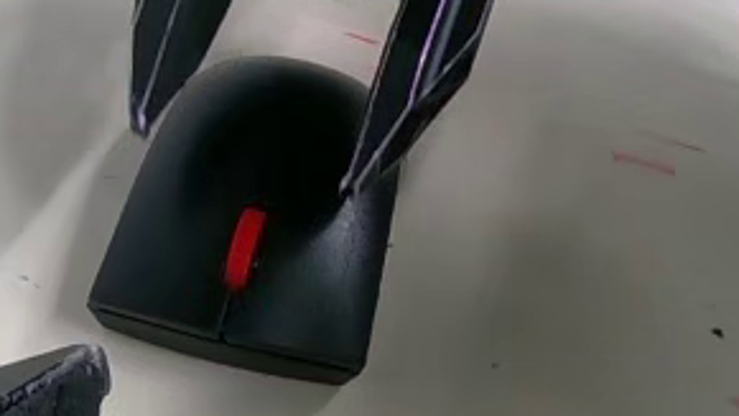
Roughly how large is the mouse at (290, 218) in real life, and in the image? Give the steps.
True size: about 5.7 cm
Endpoints: (132, 187), (389, 238)
Size in pixels = sqrt((389 - 132)^2 + (238 - 187)^2) = 262 px
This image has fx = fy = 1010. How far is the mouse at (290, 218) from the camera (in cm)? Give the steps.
Depth = focal length * true size / size in pixels = 1010 * 5.7 / 262 = 22.0 cm
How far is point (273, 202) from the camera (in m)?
0.21
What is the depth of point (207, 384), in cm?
20.4
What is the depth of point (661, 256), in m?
0.27
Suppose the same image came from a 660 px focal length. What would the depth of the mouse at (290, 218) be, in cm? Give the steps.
Depth = focal length * true size / size in pixels = 660 * 5.7 / 262 = 14.4 cm
